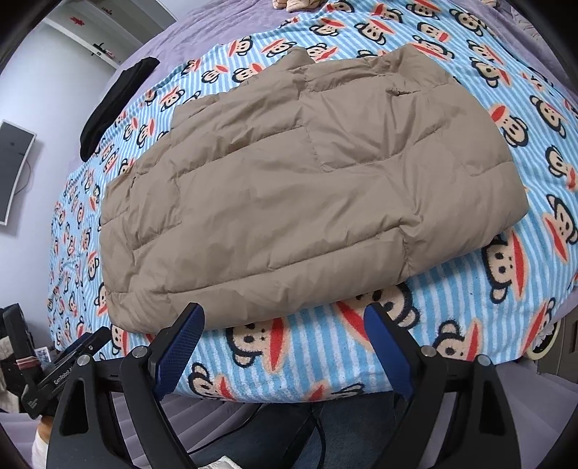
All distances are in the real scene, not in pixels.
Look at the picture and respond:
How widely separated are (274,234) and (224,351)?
0.147 meters

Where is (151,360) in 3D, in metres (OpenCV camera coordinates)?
(-0.049, 0.042, 0.064)

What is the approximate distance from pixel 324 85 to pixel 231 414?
0.954 meters

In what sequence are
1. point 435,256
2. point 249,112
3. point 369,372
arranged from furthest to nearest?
1. point 249,112
2. point 369,372
3. point 435,256

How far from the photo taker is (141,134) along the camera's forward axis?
1.370 feet

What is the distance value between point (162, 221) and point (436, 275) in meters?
0.280

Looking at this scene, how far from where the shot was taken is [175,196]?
0.688 feet

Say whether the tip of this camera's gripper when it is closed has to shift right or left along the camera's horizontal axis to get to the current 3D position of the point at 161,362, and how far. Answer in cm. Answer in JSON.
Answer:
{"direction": "left", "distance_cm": 4.6}

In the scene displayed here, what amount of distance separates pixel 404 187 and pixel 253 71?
15.18 inches

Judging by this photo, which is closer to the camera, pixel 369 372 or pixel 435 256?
pixel 435 256

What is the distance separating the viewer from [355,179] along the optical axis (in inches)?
6.50

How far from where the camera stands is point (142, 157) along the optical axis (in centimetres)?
27.2

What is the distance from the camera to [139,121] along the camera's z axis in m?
0.433

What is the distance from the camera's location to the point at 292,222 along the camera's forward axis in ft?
0.555

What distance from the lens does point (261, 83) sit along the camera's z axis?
0.205m

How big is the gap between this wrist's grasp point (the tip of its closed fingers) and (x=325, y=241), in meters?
0.057

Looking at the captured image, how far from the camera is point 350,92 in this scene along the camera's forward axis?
0.600ft

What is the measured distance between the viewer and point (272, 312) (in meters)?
0.176

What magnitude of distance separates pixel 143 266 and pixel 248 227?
154mm

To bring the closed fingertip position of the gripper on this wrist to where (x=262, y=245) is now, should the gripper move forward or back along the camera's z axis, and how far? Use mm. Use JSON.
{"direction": "forward", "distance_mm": 45}

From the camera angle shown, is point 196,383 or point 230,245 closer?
point 230,245

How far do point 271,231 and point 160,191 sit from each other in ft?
0.480

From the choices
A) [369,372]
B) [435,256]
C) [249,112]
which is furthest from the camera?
[249,112]

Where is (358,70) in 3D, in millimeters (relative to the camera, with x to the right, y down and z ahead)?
(91, -212, 193)

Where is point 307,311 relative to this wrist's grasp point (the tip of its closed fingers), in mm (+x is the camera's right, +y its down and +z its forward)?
(23, 26, 76)

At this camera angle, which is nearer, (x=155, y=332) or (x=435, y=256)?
(x=435, y=256)

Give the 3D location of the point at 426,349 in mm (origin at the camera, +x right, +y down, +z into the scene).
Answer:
(56, 40, 66)
